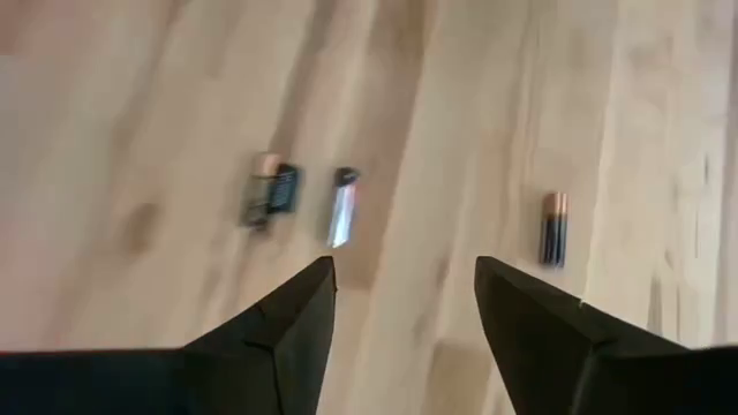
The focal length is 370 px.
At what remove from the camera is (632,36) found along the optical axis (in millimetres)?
278

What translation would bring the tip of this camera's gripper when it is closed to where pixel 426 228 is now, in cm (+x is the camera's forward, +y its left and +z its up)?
(13.4, -2.1, 0.5)

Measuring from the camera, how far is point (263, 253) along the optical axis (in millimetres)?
234

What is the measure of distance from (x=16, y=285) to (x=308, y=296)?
0.816 ft

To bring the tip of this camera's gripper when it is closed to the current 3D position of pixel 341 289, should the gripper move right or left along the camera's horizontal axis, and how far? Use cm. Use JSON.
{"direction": "left", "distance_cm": 3.2}

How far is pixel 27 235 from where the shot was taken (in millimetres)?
228

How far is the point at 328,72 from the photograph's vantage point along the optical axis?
259 millimetres

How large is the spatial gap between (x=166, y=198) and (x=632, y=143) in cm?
31.7

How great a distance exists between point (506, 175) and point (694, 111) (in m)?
0.151

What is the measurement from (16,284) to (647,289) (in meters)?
0.393

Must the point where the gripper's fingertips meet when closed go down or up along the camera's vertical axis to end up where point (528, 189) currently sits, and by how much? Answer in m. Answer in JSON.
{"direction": "up", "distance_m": 0.031}

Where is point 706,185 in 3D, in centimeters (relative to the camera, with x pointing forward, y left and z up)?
(25.9, -22.9, 1.6)

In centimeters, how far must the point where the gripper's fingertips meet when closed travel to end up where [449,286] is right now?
13.6

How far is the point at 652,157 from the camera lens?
0.261 metres

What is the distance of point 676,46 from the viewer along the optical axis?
0.911 ft

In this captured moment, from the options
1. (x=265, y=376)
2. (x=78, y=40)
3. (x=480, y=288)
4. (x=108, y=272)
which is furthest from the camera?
(x=78, y=40)

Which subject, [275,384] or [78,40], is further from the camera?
[78,40]

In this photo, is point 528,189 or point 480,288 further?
point 528,189

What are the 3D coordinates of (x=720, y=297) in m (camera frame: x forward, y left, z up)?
(0.245, -0.226, -0.059)

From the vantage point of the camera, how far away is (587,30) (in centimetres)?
27.6

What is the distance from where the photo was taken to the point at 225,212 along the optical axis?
0.779 feet

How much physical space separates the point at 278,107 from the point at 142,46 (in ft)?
0.342

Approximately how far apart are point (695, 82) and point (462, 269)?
0.225 meters

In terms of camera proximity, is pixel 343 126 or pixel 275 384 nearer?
pixel 275 384

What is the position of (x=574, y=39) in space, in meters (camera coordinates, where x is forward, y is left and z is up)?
(0.274, -0.146, 0.124)

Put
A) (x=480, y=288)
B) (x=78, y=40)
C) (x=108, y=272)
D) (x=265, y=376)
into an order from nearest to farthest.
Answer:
(x=265, y=376)
(x=480, y=288)
(x=108, y=272)
(x=78, y=40)

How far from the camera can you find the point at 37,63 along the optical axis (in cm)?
24.9
